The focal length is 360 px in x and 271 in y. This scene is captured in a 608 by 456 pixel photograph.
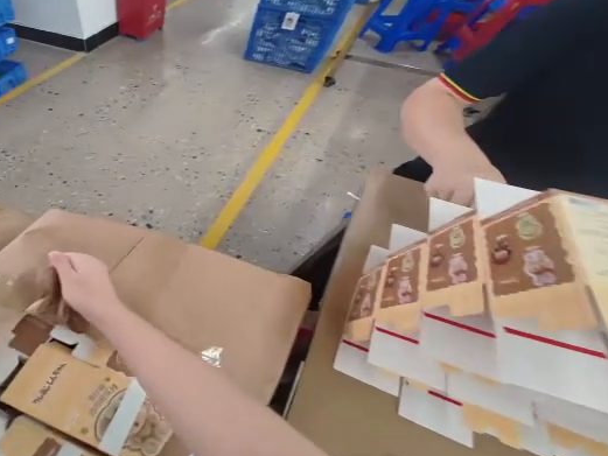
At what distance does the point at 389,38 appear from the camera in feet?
9.037

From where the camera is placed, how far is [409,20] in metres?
2.639

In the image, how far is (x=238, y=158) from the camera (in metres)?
1.653

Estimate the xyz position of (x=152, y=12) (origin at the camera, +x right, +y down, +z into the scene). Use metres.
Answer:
(-0.839, -1.720, 1.868)

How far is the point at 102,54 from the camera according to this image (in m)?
1.731

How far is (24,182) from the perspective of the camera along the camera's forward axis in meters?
1.175

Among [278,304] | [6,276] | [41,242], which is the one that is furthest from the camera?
[278,304]

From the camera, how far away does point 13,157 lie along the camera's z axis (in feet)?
3.944

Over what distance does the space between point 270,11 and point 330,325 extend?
7.220 ft

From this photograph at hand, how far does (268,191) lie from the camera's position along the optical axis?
5.226ft

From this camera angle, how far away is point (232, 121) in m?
1.812

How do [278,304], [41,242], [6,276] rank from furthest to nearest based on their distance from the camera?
[278,304] > [41,242] > [6,276]

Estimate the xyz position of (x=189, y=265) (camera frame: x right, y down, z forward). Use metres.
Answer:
(-0.139, 0.065, 0.449)

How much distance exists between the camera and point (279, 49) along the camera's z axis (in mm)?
2152

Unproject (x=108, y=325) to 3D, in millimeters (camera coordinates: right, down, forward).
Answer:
(-165, 117, 298)

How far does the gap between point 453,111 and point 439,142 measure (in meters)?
0.091

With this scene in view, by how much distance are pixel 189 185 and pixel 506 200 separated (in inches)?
48.40

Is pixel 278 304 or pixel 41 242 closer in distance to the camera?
pixel 41 242

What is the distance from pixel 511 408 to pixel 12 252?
0.558 meters

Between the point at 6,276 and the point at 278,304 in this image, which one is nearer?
the point at 6,276

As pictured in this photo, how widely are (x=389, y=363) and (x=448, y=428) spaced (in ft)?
0.398

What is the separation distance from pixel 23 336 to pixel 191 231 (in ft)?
3.376
